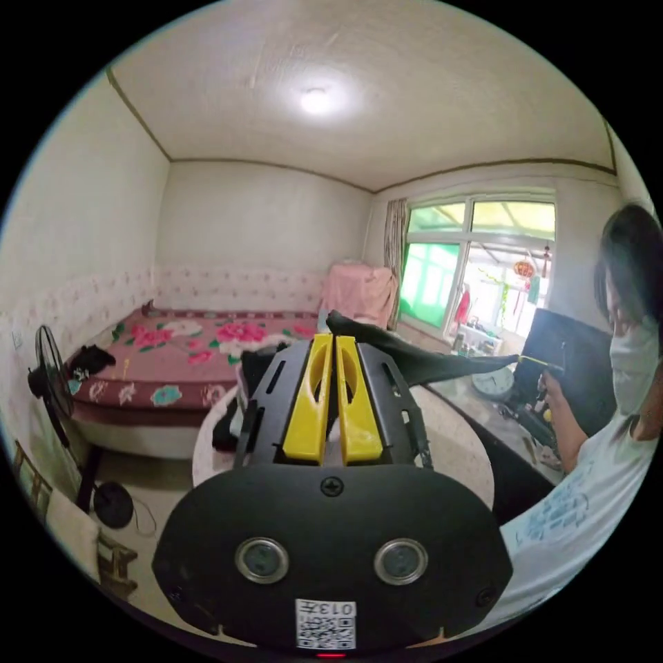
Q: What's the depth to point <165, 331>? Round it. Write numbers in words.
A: One hundred forty-two centimetres.
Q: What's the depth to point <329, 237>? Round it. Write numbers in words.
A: Two hundred fifty-seven centimetres.
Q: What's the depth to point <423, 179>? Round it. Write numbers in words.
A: One hundred seventy-two centimetres.
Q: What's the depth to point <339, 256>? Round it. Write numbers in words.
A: Two hundred seventy-five centimetres.
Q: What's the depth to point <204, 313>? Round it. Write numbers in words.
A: Two hundred six centimetres.
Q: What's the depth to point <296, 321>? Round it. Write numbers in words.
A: Two hundred forty-five centimetres.
